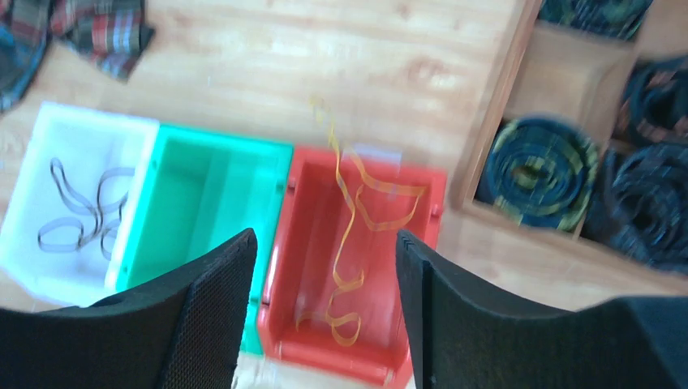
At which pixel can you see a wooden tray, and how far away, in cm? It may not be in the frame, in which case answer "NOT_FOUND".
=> (x=568, y=77), 32.5 cm
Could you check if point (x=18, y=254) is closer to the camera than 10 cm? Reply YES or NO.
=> NO.
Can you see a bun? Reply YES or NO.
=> NO.
